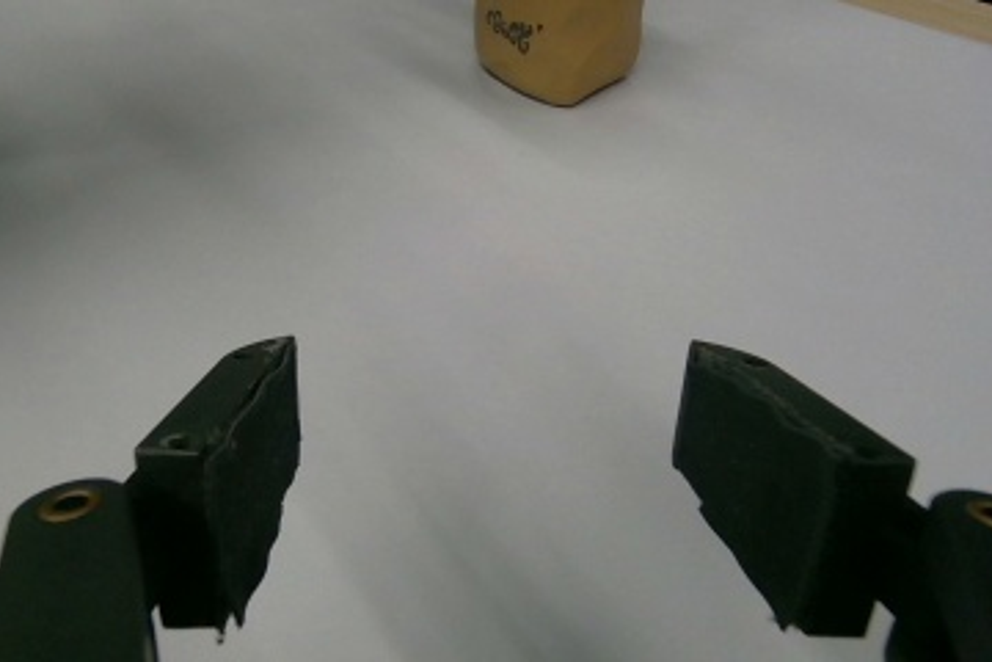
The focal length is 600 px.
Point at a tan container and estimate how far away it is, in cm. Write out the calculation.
Pixel: (558, 48)
Edge pixels: (480, 53), (637, 53)
Size in pixels = 637 − 480 = 157 px
Actual size ≈ 7.7 cm
Distance = focal length × actual size / size in pixels = 600 × 7.7 / 157 = 29.4 cm
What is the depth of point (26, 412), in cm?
21.6
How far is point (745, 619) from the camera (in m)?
0.153
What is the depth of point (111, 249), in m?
0.267
